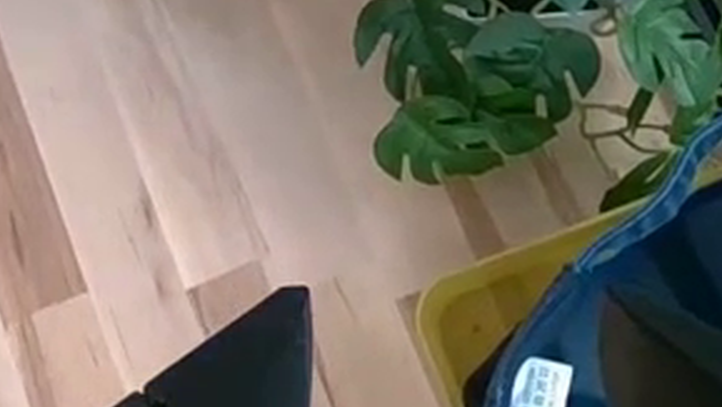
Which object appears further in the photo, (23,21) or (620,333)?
(23,21)

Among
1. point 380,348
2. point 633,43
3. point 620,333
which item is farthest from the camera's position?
point 380,348

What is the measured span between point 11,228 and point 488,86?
24.8 cm

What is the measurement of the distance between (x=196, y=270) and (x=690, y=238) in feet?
0.747

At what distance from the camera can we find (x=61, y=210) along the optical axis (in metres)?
0.407

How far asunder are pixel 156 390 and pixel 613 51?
0.968 feet

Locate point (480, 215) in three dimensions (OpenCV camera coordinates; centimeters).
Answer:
(5.9, 0.6, 39.3)

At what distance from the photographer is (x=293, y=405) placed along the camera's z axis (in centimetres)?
9.2

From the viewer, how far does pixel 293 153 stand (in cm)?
40.4

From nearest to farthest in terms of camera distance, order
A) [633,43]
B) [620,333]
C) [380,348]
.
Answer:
[620,333] → [633,43] → [380,348]

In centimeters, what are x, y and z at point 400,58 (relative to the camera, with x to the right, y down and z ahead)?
(1.6, -5.8, 32.1)

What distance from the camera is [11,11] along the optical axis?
426 millimetres

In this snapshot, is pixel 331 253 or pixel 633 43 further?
pixel 331 253

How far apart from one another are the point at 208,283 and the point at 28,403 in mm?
102

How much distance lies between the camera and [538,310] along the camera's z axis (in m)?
0.282

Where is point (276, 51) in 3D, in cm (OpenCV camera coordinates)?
(-4.3, -7.8, 41.3)

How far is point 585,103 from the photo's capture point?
1.118 ft

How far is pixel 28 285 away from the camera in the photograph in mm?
402

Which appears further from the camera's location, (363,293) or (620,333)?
(363,293)

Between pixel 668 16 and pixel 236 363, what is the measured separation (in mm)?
275

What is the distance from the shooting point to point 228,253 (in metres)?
0.398

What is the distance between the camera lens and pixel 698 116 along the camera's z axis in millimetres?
326

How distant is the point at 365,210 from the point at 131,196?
0.117 m
